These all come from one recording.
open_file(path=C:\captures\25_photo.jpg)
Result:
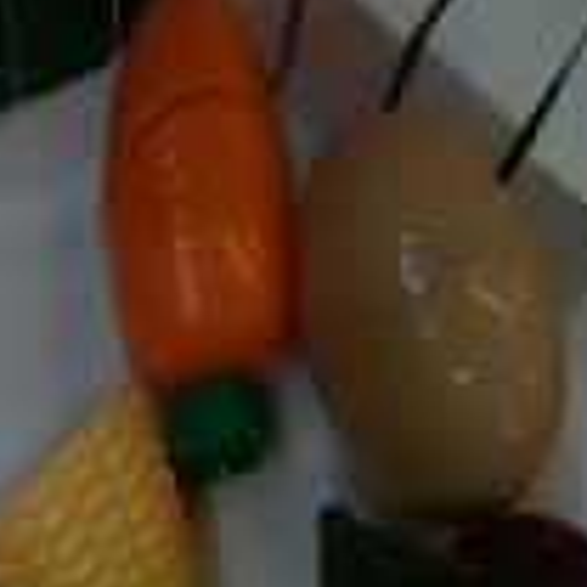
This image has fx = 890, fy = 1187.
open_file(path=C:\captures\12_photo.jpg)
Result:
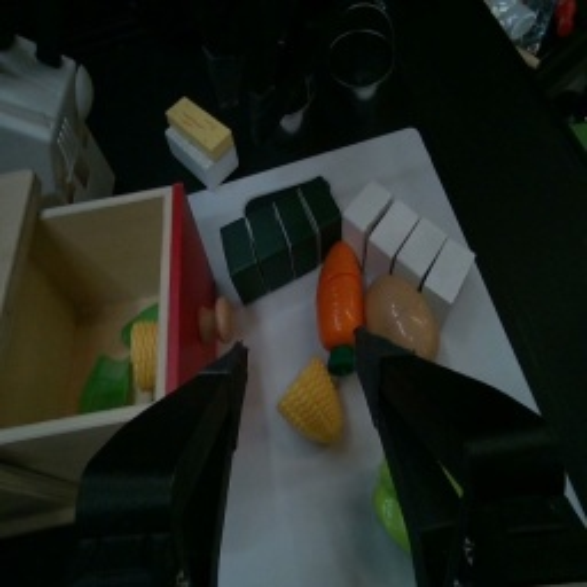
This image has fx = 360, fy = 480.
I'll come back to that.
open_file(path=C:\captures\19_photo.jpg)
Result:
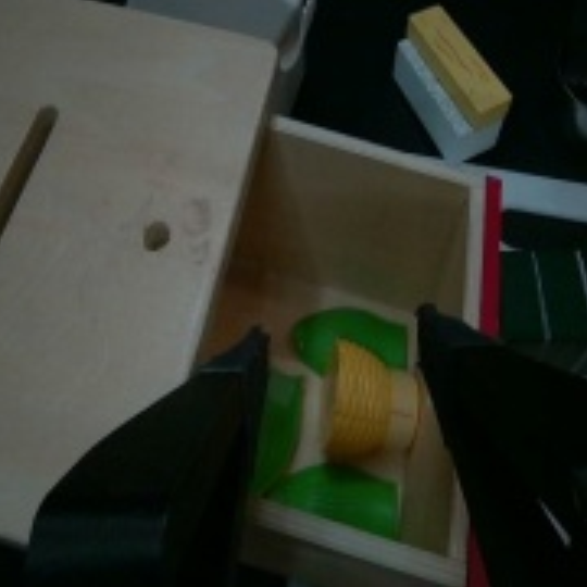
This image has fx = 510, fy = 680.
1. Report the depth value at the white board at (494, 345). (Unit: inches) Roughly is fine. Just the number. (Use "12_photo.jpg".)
10
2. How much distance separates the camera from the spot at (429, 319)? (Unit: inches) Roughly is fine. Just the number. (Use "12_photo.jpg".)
9
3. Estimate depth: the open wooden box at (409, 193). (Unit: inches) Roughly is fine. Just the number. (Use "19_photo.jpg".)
8
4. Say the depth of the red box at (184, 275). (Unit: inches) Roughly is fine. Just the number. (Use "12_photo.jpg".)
8
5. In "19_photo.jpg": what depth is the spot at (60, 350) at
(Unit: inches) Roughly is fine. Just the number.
6
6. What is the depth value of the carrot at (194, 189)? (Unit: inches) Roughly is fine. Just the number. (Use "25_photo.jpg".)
6
